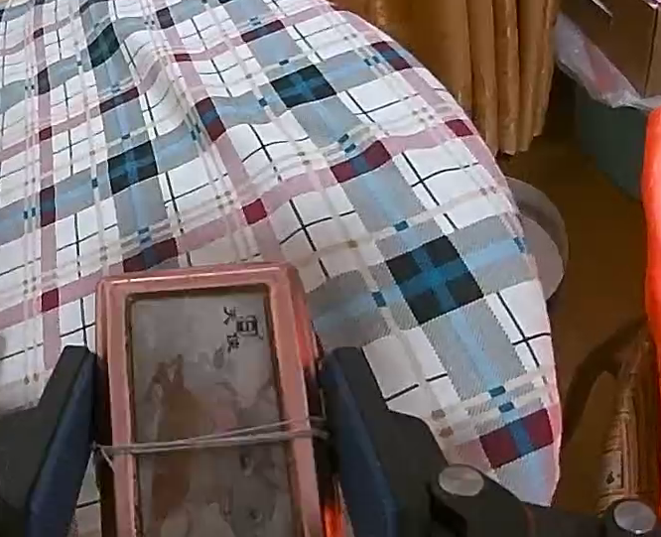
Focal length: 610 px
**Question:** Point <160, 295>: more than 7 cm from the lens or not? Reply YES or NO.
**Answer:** YES

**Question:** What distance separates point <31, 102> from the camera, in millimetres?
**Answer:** Somewhere near 289 mm.

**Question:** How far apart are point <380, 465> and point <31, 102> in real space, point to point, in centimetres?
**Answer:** They're about 28.6 cm apart.

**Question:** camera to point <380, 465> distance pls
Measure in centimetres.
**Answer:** Around 8.9 cm.

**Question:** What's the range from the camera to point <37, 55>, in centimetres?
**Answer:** Looks like 31.8 cm.

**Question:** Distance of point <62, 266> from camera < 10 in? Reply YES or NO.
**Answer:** YES

